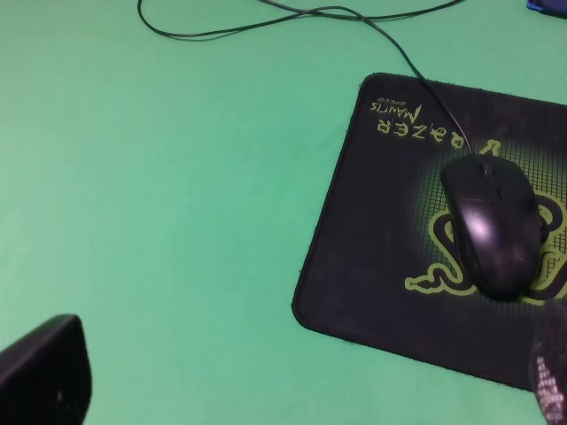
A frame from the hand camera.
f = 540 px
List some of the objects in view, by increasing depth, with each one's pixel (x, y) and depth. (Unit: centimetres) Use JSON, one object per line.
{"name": "black computer mouse", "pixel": [492, 203], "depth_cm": 36.8}
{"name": "black mouse pad", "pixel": [381, 270], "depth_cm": 38.1}

